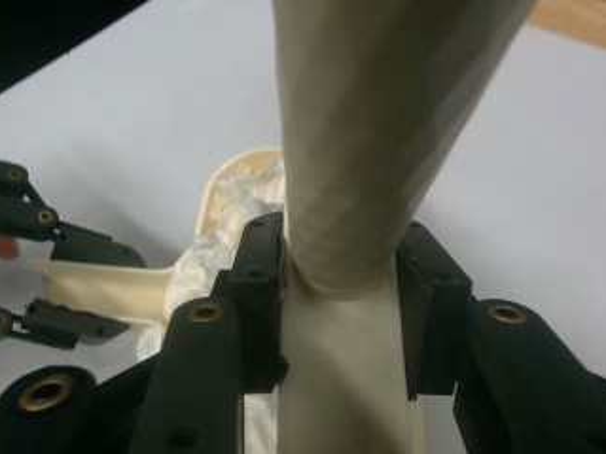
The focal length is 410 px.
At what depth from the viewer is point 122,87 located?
0.344 metres

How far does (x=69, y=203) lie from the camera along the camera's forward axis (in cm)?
28.3

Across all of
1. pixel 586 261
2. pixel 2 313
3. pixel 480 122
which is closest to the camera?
pixel 2 313

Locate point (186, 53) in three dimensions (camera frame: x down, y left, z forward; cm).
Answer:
(-15.2, 10.2, 35.7)

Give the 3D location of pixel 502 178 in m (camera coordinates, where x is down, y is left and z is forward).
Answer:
(-0.030, -0.124, 0.259)

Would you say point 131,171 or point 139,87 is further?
point 139,87

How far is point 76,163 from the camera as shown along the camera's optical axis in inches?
11.92

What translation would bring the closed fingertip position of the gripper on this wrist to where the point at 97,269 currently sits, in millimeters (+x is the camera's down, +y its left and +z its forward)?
(13, 98, 70)

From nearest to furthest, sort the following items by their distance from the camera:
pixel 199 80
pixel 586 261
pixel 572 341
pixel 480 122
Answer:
pixel 572 341 < pixel 586 261 < pixel 480 122 < pixel 199 80

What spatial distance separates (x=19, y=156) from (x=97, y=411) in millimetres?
330

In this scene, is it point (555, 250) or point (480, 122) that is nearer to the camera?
point (555, 250)

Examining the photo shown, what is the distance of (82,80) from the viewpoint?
357 millimetres

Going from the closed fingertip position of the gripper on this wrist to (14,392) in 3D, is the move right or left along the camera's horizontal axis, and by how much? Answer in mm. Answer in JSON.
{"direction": "left", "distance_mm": 46}

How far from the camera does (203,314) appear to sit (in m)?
0.073

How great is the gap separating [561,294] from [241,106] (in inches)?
9.54

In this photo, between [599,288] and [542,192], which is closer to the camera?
[599,288]

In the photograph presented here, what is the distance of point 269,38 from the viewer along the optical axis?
359mm

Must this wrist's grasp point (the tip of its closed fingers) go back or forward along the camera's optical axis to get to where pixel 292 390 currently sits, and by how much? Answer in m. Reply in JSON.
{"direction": "back", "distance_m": 0.034}

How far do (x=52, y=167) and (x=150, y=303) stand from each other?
0.186m

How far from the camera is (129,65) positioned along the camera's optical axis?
360 millimetres

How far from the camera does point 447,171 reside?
0.265 metres

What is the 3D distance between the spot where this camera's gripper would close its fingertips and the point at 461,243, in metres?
0.151

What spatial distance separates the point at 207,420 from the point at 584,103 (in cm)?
33.0

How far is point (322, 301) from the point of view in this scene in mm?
87

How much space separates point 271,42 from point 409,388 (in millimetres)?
339

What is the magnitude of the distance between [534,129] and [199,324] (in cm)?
28.2

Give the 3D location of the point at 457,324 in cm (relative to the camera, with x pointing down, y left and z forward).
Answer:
(1.8, -2.9, 7.7)
